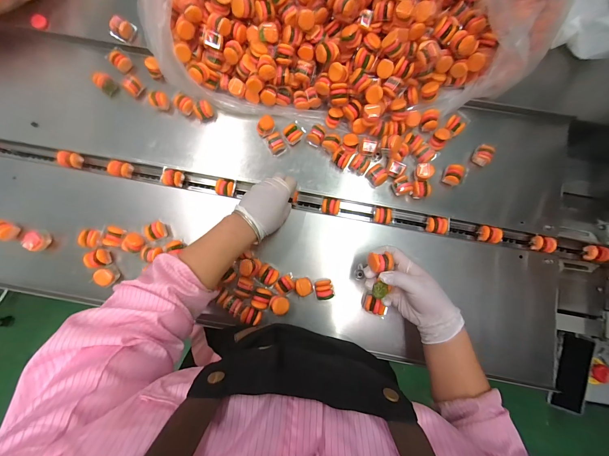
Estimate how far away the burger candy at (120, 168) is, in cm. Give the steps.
Edges: (106, 166), (133, 171)
True size: about 5.3 cm
Size in the image = sqrt((133 - 106)^2 + (171 - 166)^2) = 27 px
Focal length: about 280 px
Depth = focal length * true size / size in the image = 280 * 5.3 / 27 = 55.0 cm
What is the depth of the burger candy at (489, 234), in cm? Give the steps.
Edges: (476, 232), (503, 237)
True size: about 5.2 cm
Size in the image = sqrt((503 - 476)^2 + (237 - 232)^2) = 27 px
Depth = focal length * true size / size in the image = 280 * 5.2 / 27 = 53.9 cm
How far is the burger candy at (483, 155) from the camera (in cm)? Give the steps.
Edges: (488, 145), (478, 166)
True size: about 4.7 cm
Size in the image = sqrt((488 - 478)^2 + (166 - 145)^2) = 23 px
Depth = focal length * true size / size in the image = 280 * 4.7 / 23 = 57.2 cm
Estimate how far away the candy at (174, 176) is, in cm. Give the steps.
Edges: (161, 175), (184, 180)
True size: about 4.6 cm
Size in the image = sqrt((184 - 161)^2 + (180 - 175)^2) = 24 px
Depth = focal length * true size / size in the image = 280 * 4.6 / 24 = 53.7 cm
